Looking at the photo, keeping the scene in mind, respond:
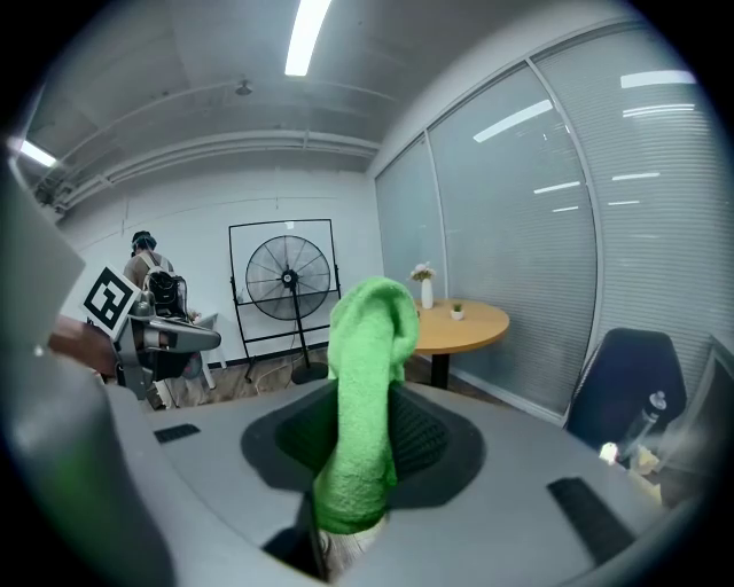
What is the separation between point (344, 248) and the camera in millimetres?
2410

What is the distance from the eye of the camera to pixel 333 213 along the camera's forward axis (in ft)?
7.629

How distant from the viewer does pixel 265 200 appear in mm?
1951

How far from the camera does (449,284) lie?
1438 millimetres

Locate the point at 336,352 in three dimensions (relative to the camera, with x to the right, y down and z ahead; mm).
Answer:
(-20, 35, 102)

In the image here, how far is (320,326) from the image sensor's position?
2245 millimetres

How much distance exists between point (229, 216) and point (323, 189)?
4.415 ft

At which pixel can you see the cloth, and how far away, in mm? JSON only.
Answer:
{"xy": [365, 401], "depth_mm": 84}

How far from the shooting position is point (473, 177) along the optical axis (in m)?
1.031

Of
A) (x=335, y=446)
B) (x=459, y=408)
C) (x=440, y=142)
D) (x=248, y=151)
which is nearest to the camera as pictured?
(x=459, y=408)

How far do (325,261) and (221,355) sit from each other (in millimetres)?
1917

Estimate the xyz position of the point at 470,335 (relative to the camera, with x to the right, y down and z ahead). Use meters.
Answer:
(0.416, 0.164, 0.637)

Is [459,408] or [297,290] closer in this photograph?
[459,408]

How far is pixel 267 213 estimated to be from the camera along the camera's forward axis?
198.3cm

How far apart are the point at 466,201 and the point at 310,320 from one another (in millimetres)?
2142

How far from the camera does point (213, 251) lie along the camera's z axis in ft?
5.699

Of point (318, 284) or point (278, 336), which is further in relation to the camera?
point (278, 336)

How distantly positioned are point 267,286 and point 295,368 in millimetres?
1016
